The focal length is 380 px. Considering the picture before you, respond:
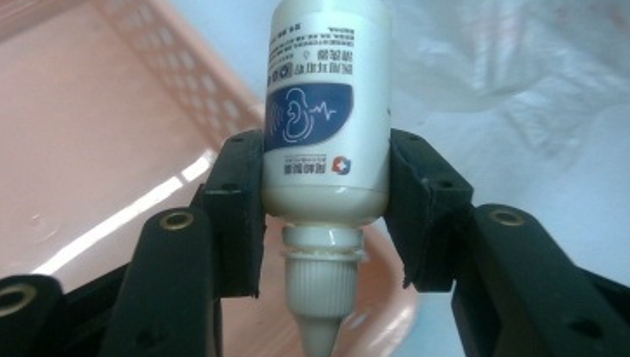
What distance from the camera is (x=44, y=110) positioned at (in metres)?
0.21

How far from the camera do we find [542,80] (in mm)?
261

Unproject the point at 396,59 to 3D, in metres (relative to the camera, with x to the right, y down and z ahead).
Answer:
(0.054, -0.078, 0.252)

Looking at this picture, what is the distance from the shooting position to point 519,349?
55 millimetres

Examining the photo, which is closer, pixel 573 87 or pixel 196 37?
pixel 196 37

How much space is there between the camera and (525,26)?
10.77 inches

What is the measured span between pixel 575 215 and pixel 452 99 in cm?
10.2

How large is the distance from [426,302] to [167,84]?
18.6cm

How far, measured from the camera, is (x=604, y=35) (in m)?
0.28

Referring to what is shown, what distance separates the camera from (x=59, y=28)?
0.23 m

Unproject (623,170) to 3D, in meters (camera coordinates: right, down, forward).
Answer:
(0.196, -0.005, 0.245)

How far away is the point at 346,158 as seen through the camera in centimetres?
8.8

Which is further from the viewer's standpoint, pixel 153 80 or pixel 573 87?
pixel 573 87

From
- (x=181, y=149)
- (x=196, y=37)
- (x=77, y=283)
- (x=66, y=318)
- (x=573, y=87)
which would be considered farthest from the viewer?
(x=573, y=87)

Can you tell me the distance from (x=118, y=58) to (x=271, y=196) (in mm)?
186

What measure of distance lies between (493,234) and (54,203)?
212 mm

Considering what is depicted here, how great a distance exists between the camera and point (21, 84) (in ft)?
0.70

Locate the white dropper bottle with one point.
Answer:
(328,108)
